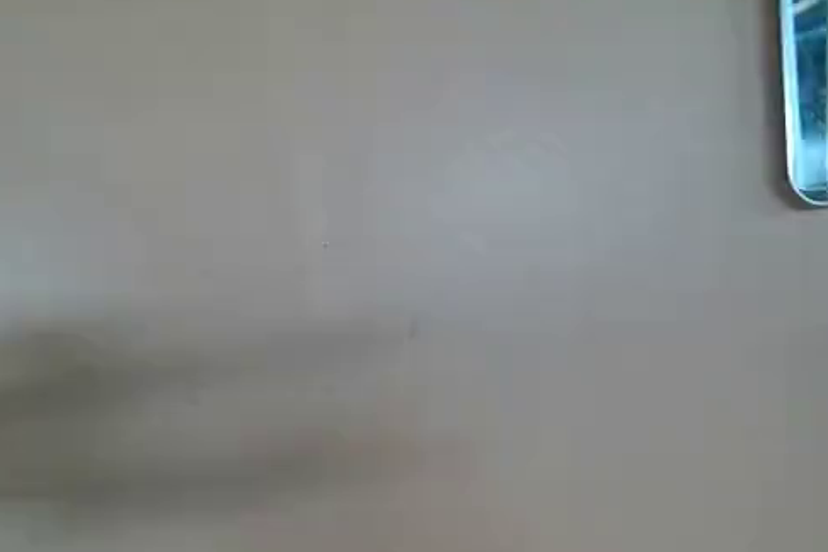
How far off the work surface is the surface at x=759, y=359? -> It's 0.0 cm up.
